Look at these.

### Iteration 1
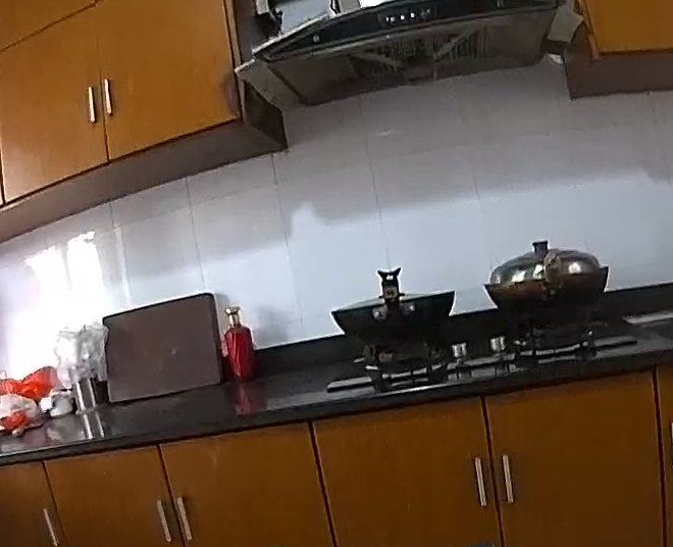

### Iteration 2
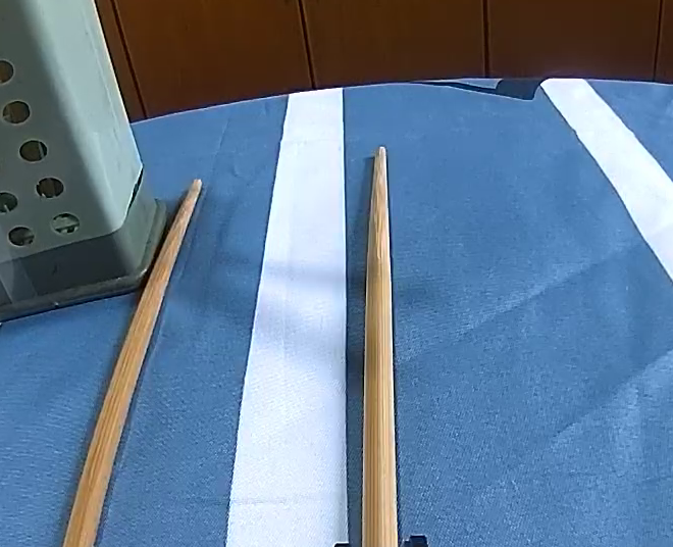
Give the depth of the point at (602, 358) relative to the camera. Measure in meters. 0.16
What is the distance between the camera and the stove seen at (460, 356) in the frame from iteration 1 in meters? 1.44
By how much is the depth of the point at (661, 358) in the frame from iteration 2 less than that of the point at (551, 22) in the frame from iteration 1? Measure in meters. 1.36
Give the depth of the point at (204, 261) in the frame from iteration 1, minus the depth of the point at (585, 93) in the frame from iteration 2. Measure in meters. 1.70
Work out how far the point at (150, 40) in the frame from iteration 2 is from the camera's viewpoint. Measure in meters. 1.24
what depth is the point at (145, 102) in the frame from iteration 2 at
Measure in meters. 1.33
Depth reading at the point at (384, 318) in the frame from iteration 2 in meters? 0.18
